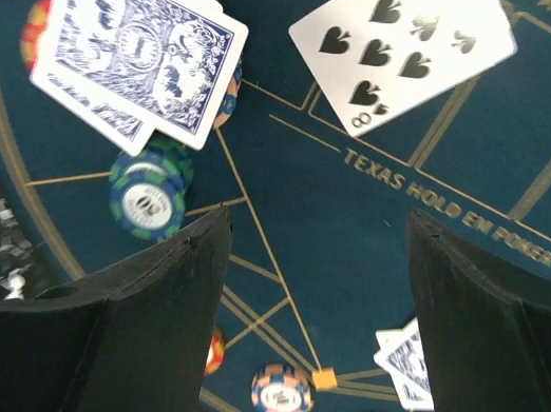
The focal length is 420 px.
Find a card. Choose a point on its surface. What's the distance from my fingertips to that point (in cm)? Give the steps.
Where the fingertips would meet: pixel (316, 218), depth ≈ 14.9 cm
Card: pixel (135, 40), depth ≈ 18.6 cm
Forward = object depth − fingertip depth = 18.6 − 14.9 = 3.7 cm
Right of the fingertips ≈ -8.2 cm
Down from the fingertips ≈ -7.5 cm
Straight-line distance = √(forward² + right² + down²) = √(3.7² + (-8.2)² + (-7.5)²) = 11.7 cm
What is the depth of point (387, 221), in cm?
23.1
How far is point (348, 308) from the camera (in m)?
0.256
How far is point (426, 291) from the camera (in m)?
0.119
